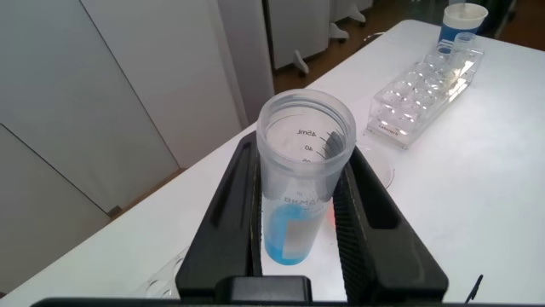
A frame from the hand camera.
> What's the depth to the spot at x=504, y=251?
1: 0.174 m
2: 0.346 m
2: 0.346 m
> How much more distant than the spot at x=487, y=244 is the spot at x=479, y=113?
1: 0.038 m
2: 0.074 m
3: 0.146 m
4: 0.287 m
3: 0.146 m
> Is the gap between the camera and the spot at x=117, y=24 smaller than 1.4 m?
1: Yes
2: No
1: Yes
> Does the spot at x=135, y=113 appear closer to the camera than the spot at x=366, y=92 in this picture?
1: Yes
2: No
2: No
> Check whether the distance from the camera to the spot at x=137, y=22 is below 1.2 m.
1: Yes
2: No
1: Yes
